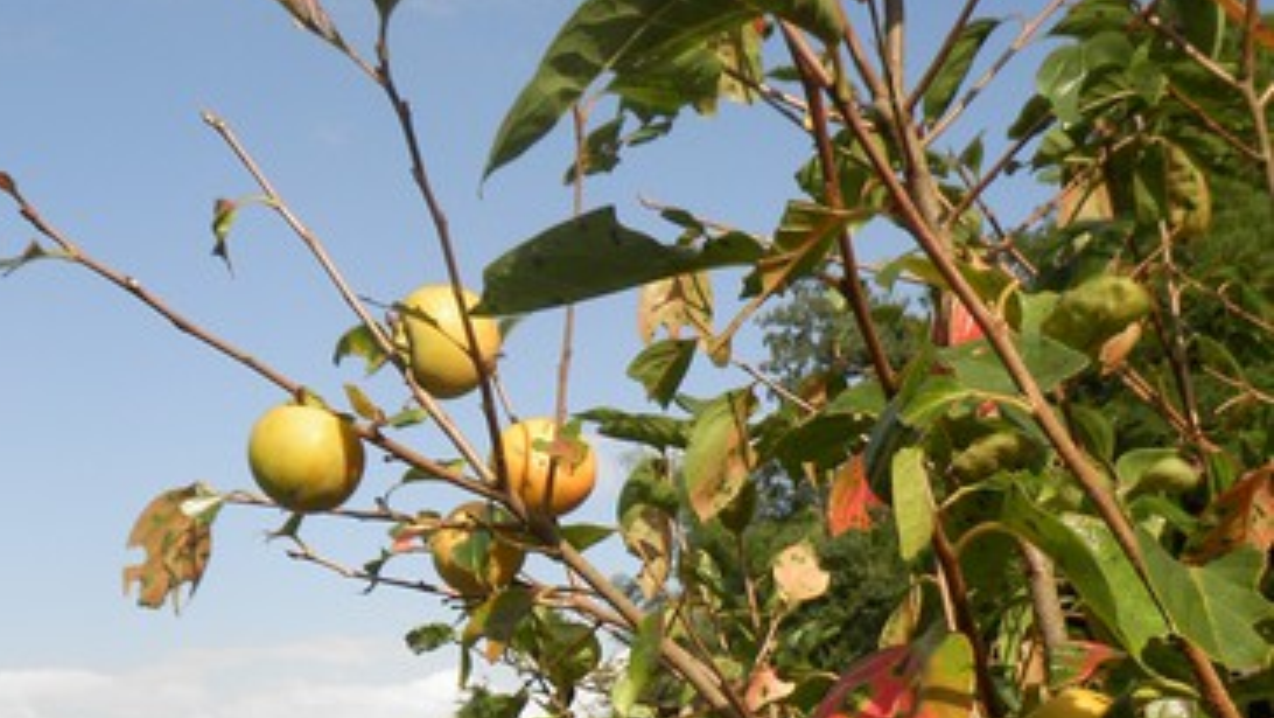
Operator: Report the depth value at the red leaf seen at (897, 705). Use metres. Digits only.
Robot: 1.10
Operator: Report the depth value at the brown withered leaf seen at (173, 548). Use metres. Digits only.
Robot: 1.41
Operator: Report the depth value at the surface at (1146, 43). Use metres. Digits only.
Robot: 1.62
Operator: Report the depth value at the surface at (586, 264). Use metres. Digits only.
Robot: 0.99
